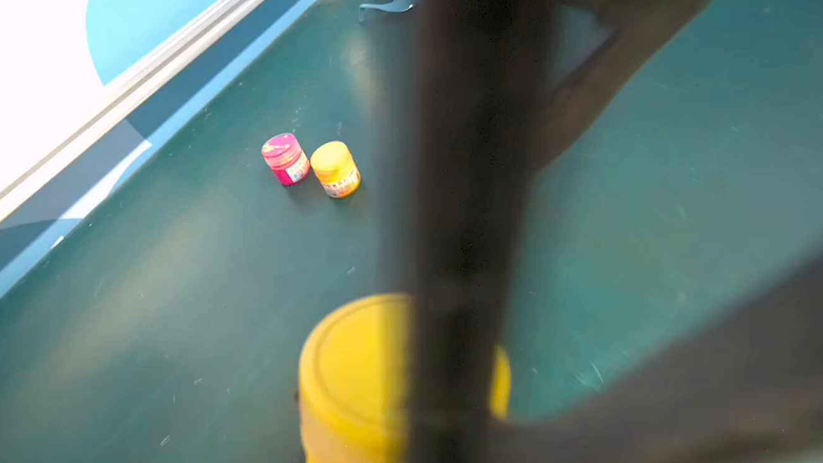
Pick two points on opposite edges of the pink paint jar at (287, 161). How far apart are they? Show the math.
Physical size ≈ 4.3 cm
Edge pixels: (273, 137), (299, 181)
Size in pixels = sqrt((299 - 273)^2 + (181 - 137)^2) = 51 px
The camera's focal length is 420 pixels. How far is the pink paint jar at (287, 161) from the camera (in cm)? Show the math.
Distance from the camera = focal length * physical size / size in pixels = 420 * 4.3 / 51 = 35.4 cm
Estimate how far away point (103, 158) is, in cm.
47.4
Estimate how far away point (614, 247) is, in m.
0.251
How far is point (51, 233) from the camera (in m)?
0.447
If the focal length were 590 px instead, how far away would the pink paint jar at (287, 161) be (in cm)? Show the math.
Distance from the camera = focal length * physical size / size in pixels = 590 * 4.3 / 51 = 49.7 cm
